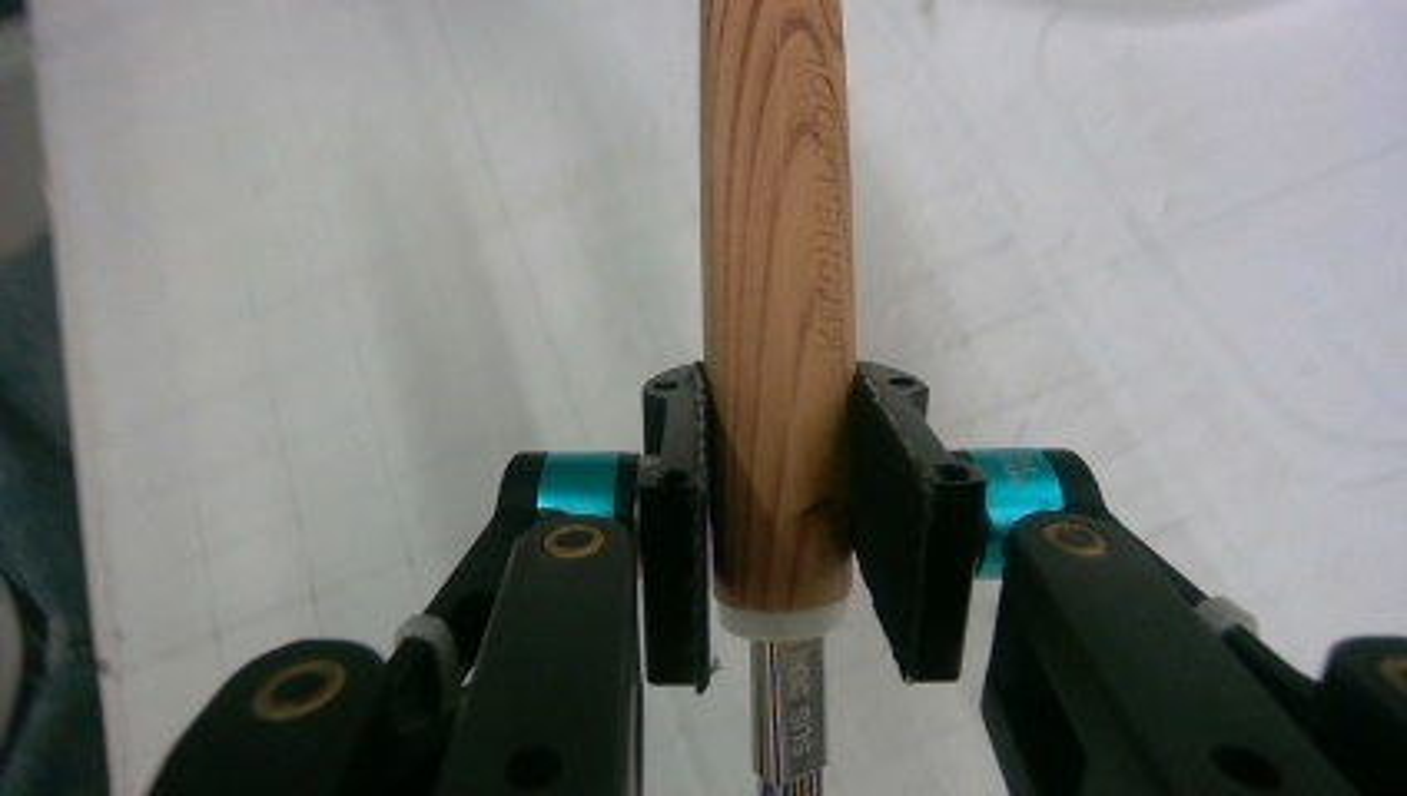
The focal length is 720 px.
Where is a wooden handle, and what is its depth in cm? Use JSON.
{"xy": [778, 283], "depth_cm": 9.4}
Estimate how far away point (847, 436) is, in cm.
9.6
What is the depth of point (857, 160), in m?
0.196
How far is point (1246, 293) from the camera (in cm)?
17.7
